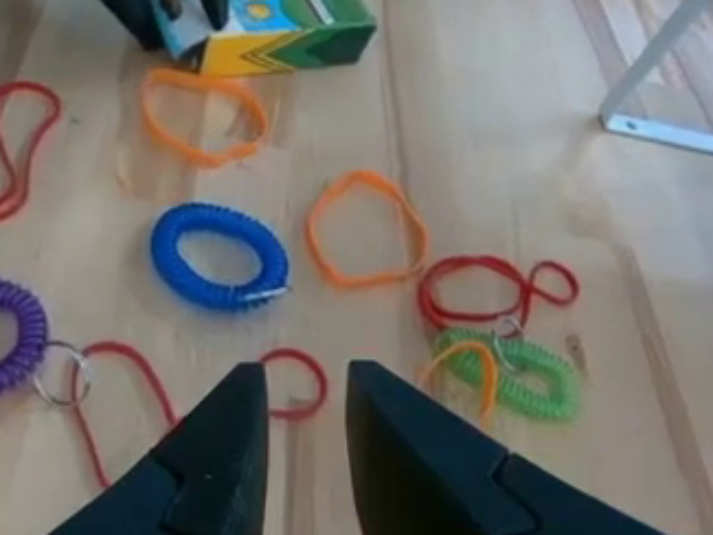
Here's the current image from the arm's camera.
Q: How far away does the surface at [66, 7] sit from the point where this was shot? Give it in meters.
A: 0.345 m.
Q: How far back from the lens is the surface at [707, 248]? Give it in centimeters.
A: 39.8 cm.
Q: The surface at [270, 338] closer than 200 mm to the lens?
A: No.
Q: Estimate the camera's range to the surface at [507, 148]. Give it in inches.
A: 15.5 in.
